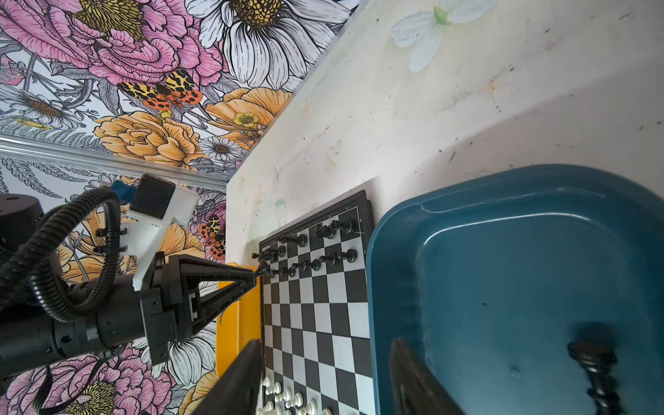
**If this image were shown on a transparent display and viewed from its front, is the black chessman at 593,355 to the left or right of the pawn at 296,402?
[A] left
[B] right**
[B] right

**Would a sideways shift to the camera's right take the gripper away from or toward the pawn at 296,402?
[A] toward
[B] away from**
[B] away from

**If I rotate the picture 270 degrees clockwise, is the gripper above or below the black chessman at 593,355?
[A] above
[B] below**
[B] below

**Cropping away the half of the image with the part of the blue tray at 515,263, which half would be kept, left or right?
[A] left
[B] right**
[A] left

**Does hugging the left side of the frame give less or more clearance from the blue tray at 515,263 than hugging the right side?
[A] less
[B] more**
[B] more

